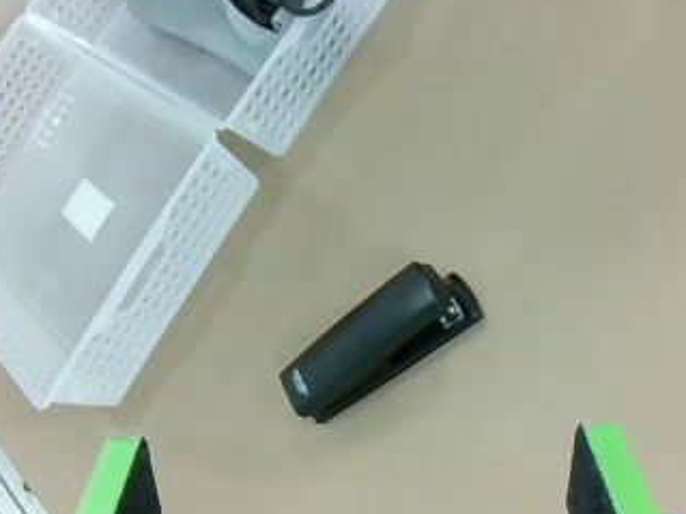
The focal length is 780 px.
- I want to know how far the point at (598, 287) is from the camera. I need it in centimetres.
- Approximately 41.8 centimeters.
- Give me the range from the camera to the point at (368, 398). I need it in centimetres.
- Approximately 45.9 centimeters.
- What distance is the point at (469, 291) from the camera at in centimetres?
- Approximately 44.6 centimeters.
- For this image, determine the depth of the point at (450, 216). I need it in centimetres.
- Approximately 47.1 centimeters.
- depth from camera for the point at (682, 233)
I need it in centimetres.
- Approximately 40.5 centimeters.
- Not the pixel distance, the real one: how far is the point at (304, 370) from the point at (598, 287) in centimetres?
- Approximately 17.2 centimeters.
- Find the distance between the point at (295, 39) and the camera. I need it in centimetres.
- Approximately 47.6 centimeters.
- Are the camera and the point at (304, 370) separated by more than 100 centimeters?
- No.
